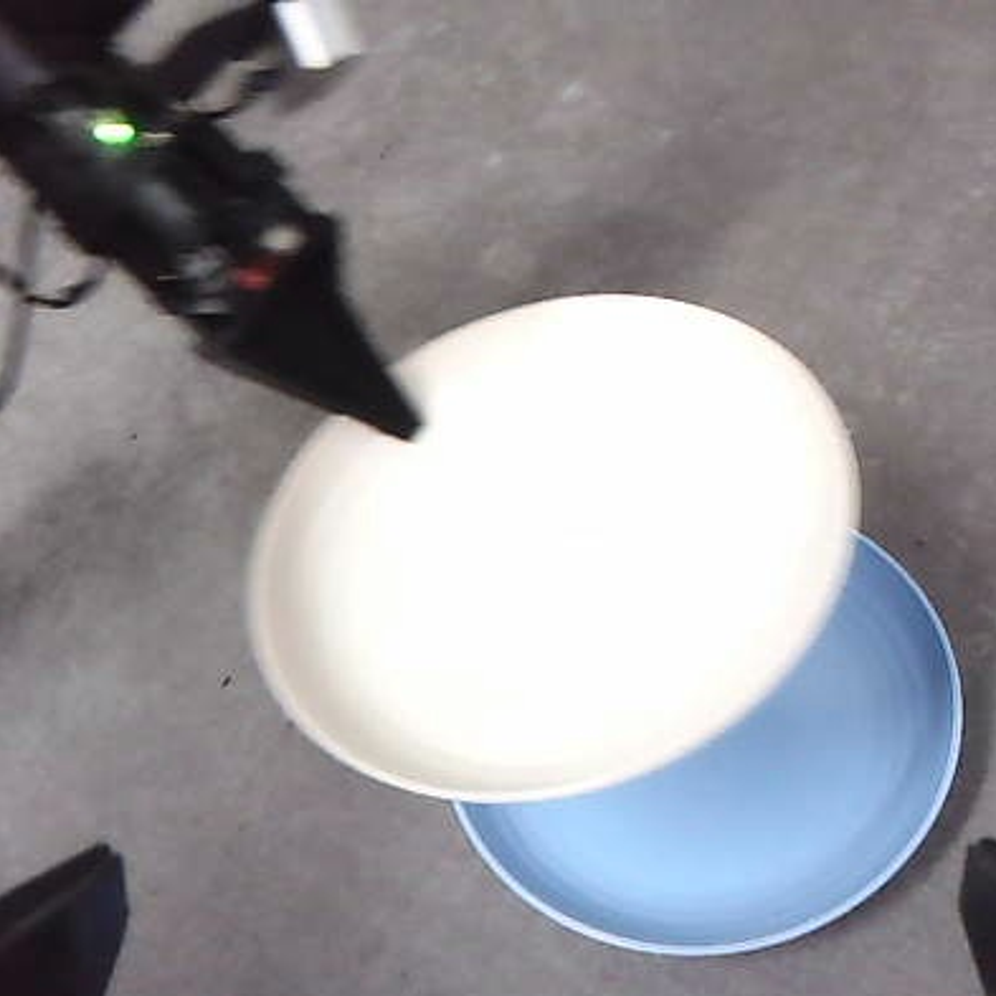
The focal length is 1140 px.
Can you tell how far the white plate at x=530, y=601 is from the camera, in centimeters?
39.1

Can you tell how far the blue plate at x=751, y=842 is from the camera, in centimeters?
42.9

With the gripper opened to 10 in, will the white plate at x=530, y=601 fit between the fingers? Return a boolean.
True

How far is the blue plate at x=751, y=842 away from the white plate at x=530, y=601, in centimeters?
12.8

